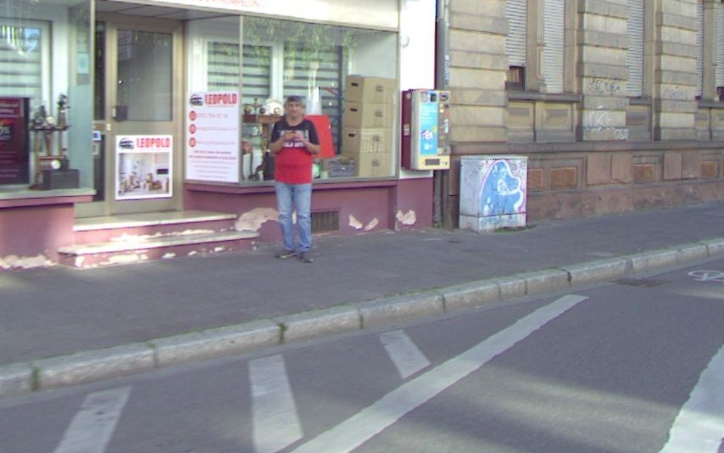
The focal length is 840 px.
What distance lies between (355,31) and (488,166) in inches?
98.4

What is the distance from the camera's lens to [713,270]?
34.2ft

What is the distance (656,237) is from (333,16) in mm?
5015

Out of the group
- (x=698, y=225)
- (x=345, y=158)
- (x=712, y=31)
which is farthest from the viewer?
(x=712, y=31)

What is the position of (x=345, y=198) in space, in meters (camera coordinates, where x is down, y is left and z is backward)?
(-0.33, 0.23, -10.86)

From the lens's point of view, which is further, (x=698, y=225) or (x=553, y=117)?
(x=553, y=117)

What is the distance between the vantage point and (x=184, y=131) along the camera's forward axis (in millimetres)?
9770

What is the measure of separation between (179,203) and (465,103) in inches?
183

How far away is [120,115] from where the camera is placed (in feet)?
35.3

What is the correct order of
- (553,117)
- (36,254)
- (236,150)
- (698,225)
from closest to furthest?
(36,254), (236,150), (698,225), (553,117)

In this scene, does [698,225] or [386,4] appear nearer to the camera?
[386,4]

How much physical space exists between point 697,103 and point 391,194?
874 centimetres

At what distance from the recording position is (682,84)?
17.2 m

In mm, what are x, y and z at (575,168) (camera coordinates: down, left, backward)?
(-947, -3383, -14649)

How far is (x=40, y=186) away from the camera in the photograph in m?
7.52

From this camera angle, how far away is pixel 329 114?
1184cm

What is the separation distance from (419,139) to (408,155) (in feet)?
0.93

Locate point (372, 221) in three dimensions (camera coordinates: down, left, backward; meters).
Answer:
(-0.07, -0.11, -11.30)

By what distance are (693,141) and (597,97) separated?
3.48 metres

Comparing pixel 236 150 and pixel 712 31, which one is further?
pixel 712 31

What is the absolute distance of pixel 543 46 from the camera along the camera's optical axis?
13880 mm

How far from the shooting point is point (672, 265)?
10866 mm

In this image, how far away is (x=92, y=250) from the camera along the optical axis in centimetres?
795
